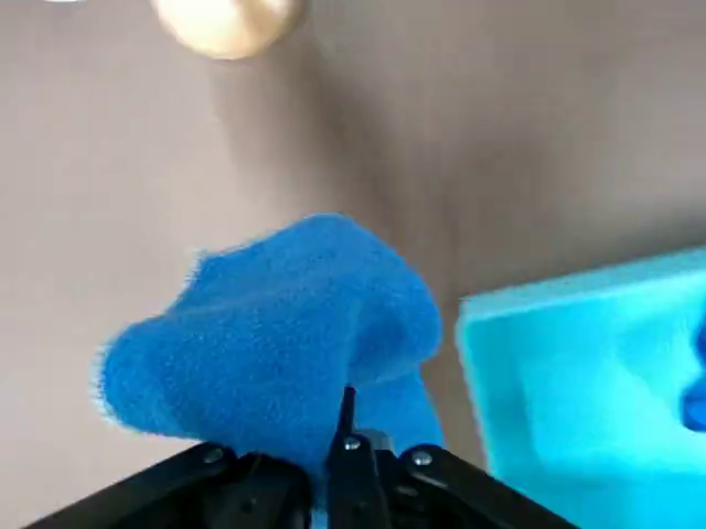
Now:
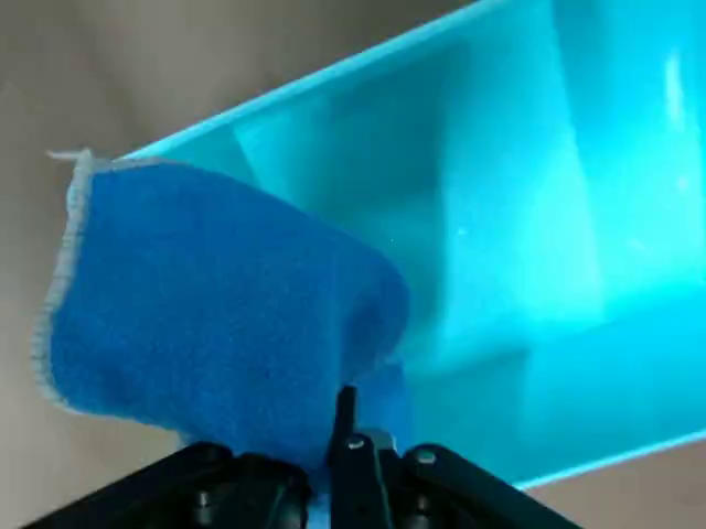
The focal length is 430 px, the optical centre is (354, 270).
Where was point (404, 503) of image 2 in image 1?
on the gripper
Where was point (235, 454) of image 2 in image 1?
on the gripper
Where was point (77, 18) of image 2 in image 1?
[441, 220]
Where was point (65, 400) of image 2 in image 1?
moved
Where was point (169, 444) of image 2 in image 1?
hidden
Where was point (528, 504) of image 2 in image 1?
on the gripper
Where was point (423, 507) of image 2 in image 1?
on the gripper
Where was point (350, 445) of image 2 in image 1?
on the gripper
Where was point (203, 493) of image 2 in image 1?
on the gripper
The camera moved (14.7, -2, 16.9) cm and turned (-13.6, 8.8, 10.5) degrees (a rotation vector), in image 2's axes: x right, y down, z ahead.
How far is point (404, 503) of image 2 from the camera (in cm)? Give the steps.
Match in image 1: it moves with the camera, so can't triangulate
Depth ≈ 9.9 cm
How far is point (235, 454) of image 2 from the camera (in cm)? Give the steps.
Match in image 1: it moves with the camera, so can't triangulate
Depth ≈ 10.4 cm
